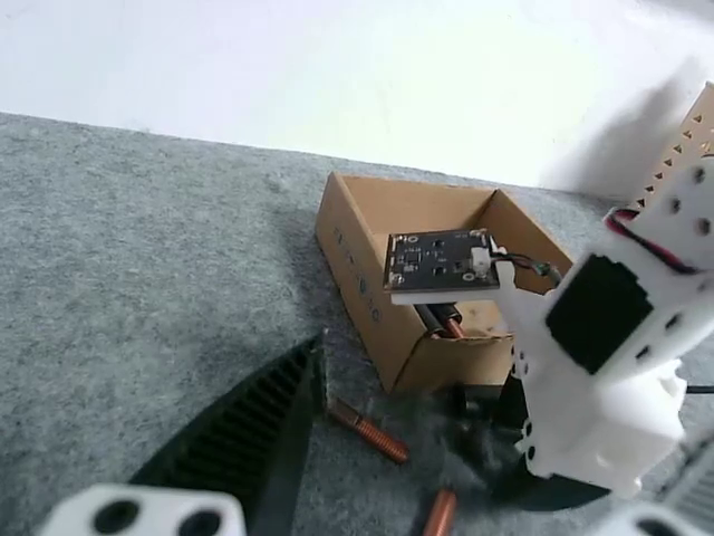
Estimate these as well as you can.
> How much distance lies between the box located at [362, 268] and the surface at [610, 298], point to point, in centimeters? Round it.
15
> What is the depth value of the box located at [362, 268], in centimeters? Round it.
30
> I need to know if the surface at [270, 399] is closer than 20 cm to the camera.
yes
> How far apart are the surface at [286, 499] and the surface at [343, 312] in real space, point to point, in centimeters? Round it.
22
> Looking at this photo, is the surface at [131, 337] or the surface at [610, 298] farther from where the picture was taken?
surface at [131, 337]
